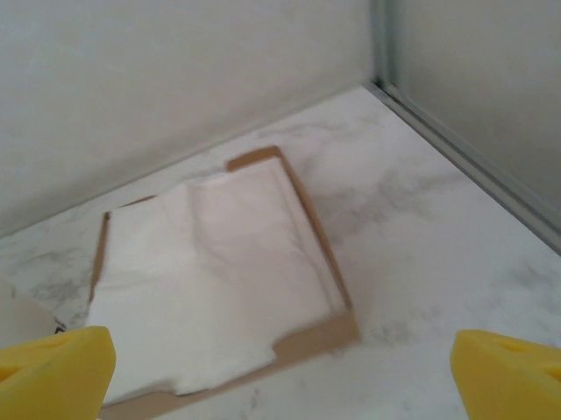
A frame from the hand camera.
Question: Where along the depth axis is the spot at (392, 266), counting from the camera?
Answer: Depth: 310mm.

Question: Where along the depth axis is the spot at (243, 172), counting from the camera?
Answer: Depth: 384mm.

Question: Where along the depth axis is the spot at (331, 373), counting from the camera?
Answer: Depth: 265mm.

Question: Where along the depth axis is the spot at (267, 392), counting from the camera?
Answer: Depth: 267mm.

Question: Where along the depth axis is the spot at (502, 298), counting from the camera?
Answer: Depth: 267mm.

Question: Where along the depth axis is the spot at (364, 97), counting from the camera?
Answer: Depth: 493mm.

